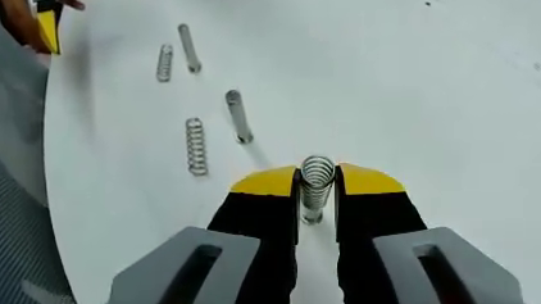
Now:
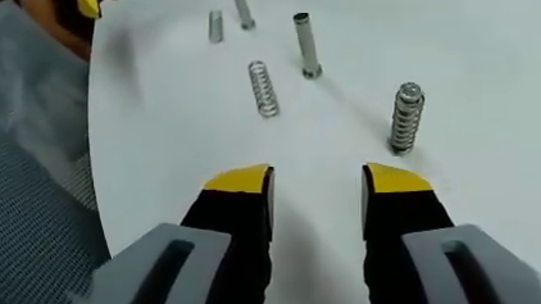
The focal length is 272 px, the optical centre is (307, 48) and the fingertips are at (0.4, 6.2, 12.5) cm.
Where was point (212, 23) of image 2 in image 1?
[162, 58]
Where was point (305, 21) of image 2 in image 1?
[238, 102]
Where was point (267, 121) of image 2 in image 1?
[197, 179]
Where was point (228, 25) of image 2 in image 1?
[177, 62]
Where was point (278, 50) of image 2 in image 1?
[218, 102]
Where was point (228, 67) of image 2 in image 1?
[170, 113]
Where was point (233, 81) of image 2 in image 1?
[175, 129]
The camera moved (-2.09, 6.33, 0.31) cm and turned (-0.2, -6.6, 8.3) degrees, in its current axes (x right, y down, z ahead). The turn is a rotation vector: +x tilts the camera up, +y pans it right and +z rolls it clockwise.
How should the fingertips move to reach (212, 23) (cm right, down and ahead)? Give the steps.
In image 1: (162, 58)
Lens distortion: too large to triangulate
Estimated depth ≈ 31.0 cm
Right of the camera ≈ -11.4 cm
Down from the camera ≈ -3.0 cm
From the fingertips = (right, down, depth) - fingertips = (-11.4, -3.0, 31.0) - (0.4, 6.2, 12.5) = (-11.8, -9.2, 18.5) cm
Between the fingers? no
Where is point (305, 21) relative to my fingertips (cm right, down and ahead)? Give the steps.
In image 1: (238, 102)
Lens distortion: small
Corrected for the turn = (238, 102) rotated by (0.2, 6.6, -8.3) degrees = (279, 107)
Parallax in y = 107 - 21 = 86 px
Pixels from centre = 107 - 48 = 59 px
Depth = (focal length * move down - pixels from centre * move ahead) / parallax = (272 * 6.33 - 59 * 0.31) / 86 = (1721.76 - 18.29) / 86 = 1703.47 / 86 = 19.8 cm
Right of the camera = (x - centre x) * depth / focal length = (305 - 307) * 19.8 / 272 = -0.1 cm
Down from the camera = (y - centre y) * depth / focal length = (21 - 48) * 19.8 / 272 = -2.0 cm
From the fingertips = (right, down, depth) - fingertips = (-0.1, -2.0, 19.8) - (0.4, 6.2, 12.5) = (-0.5, -8.2, 7.3) cm
Between the fingers? no
